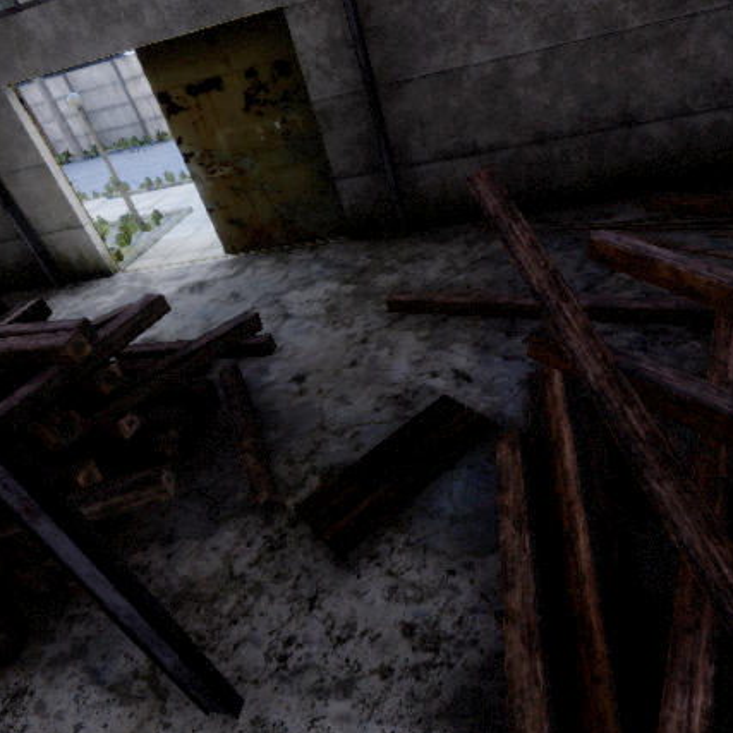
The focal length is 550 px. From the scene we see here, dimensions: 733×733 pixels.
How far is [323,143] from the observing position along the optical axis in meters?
9.58

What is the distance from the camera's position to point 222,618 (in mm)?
4643

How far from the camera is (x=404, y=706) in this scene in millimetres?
3701

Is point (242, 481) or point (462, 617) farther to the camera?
point (242, 481)

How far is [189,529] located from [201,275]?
6.63 m

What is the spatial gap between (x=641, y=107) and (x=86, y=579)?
355 inches

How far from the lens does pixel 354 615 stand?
14.2ft

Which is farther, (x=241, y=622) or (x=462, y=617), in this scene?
(x=241, y=622)

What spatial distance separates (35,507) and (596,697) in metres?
3.14

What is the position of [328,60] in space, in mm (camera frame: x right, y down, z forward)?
(-579, -4821, 8597)

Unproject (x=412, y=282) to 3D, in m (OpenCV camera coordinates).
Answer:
(0.73, -1.32, 8.48)

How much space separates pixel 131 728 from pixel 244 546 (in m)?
1.53

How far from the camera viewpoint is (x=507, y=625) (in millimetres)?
3352

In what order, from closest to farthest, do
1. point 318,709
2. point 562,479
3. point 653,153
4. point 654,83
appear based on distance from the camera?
point 318,709 → point 562,479 → point 654,83 → point 653,153

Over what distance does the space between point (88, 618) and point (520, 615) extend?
12.6 feet

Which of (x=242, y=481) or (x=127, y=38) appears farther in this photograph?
(x=127, y=38)

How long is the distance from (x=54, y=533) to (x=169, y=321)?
7.24 m

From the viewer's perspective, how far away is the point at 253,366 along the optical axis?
7729 mm

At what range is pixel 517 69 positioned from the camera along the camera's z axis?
8042 millimetres

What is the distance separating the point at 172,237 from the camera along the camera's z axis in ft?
45.7

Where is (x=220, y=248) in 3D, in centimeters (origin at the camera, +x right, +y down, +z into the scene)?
(-322, -265, 1238)

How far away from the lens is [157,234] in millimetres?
14034

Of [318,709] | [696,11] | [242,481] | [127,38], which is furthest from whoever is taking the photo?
[127,38]
